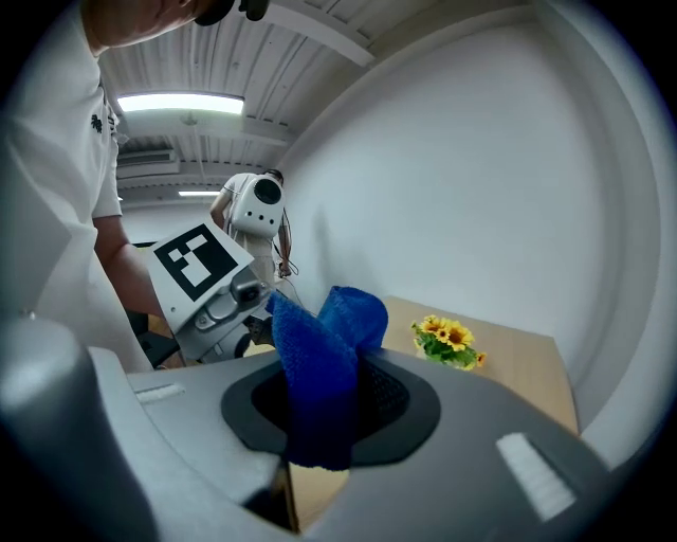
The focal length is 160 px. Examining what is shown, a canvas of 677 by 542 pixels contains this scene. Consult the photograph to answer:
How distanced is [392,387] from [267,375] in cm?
6.2

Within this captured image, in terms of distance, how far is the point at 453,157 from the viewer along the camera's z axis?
63.0 centimetres

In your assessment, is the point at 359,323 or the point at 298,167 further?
the point at 298,167

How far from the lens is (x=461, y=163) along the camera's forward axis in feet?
1.988

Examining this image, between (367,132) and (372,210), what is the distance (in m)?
0.638

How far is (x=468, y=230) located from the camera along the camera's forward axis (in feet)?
2.136

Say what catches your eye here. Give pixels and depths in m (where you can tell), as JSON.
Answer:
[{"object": "blue cloth", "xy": [316, 371], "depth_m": 0.076}, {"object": "long light", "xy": [179, 103]}]

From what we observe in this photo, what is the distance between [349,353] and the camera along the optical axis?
8.6 cm

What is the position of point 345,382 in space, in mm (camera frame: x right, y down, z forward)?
(3, 66, 79)

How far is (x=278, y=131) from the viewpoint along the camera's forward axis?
5.996 ft

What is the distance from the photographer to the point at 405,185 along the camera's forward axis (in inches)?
34.64

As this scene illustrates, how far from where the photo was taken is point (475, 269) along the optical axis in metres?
0.643

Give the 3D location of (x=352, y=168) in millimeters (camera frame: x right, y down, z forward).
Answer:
(109, -814, 1200)

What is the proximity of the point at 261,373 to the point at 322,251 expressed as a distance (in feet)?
5.394

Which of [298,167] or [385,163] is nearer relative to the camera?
[385,163]

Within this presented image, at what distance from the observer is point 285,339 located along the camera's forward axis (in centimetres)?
7.6

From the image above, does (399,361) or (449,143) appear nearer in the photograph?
(399,361)

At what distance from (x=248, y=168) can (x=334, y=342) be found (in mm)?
4174
